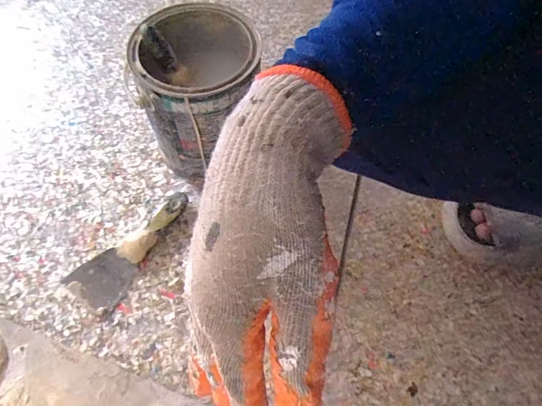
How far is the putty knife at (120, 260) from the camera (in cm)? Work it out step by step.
Edge pixels: (67, 289), (187, 196)
True span across the view ~ 20.8 cm
Span in the image = sqrt((187 - 67)**2 + (289 - 196)**2) = 152 px
Focal length ~ 400 px
Distance = focal length * true span / span in the image = 400 * 20.8 / 152 = 54.7 cm
